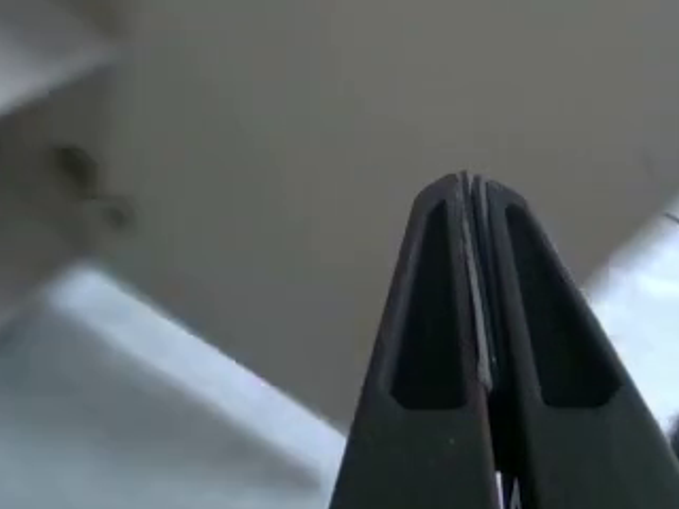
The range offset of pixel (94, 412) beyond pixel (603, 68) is 37.6 cm.
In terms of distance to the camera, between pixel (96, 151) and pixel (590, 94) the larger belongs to pixel (96, 151).
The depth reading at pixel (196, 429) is 79.8 cm.
